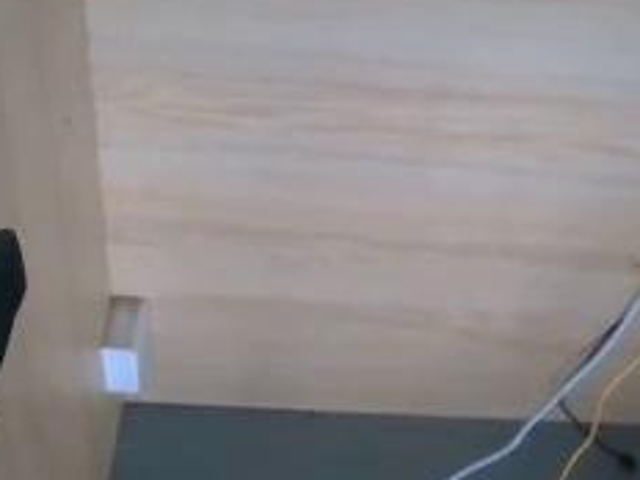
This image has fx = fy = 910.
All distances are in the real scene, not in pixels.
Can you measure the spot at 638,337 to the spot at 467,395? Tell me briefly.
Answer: Estimated: 22.5 cm.
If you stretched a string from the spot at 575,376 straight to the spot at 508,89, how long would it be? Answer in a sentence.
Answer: My estimate is 44.8 cm.
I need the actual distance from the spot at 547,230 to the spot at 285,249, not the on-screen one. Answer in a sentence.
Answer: It comes to 28.3 cm.
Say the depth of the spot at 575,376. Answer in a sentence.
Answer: That's 116.6 cm.
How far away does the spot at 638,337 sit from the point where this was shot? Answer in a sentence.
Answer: The depth is 111.7 cm.
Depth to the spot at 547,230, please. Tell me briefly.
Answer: 100.2 cm from the camera.
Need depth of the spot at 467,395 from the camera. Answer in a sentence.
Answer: It's 119.4 cm away.
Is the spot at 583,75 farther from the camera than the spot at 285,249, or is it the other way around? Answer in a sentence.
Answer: That would be the spot at 285,249.
